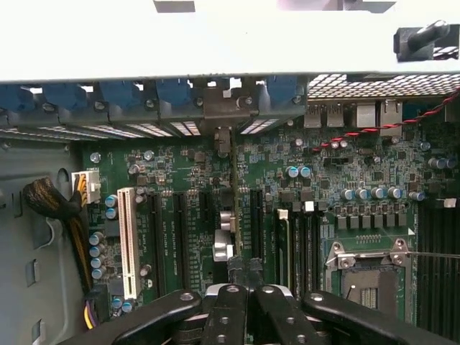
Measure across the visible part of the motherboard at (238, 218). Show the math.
True span ≈ 27.5 cm
Edges: (88, 217), (417, 220)
Span in pixels = √((417 − 88)² + (220 − 217)²) = 329 px
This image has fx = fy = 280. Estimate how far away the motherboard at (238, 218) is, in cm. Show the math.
Depth = focal length × true span ÷ span in pixels = 280 × 27.5 ÷ 329 = 23.4 cm
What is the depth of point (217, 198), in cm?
22.9
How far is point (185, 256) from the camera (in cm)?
23.0
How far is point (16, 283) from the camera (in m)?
0.155
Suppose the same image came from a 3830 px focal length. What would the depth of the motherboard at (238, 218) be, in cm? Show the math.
Depth = focal length × true span ÷ span in pixels = 3830 × 27.5 ÷ 329 = 320.1 cm
